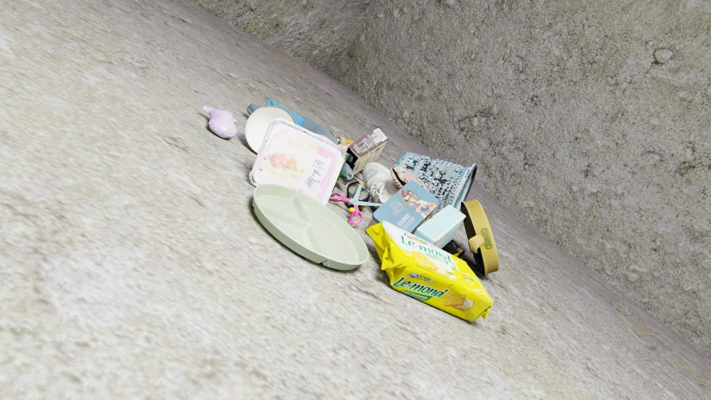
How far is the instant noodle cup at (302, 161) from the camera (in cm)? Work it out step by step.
Edges: (260, 147), (337, 180)
Real size ~ 16.4 cm
Size in the image = sqrt((337 - 260)**2 + (180 - 147)**2) = 84 px
Focal length ~ 510 px
Distance from the camera = focal length * real size / size in the image = 510 * 16.4 / 84 = 99.6 cm
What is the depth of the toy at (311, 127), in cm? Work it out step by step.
Edges: (249, 105), (353, 176)
Real size ~ 32.1 cm
Size in the image = sqrt((353 - 249)**2 + (176 - 105)**2) = 126 px
Distance from the camera = focal length * real size / size in the image = 510 * 32.1 / 126 = 129.9 cm
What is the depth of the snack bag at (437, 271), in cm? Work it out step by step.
Edges: (373, 240), (493, 301)
Real size ~ 25.4 cm
Size in the image = sqrt((493 - 373)**2 + (301 - 240)**2) = 135 px
Distance from the camera = focal length * real size / size in the image = 510 * 25.4 / 135 = 96.0 cm
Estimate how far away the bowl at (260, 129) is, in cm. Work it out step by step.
Edges: (248, 145), (288, 112)
Real size ~ 11.6 cm
Size in the image = sqrt((288 - 248)**2 + (145 - 112)**2) = 52 px
Distance from the camera = focal length * real size / size in the image = 510 * 11.6 / 52 = 113.8 cm
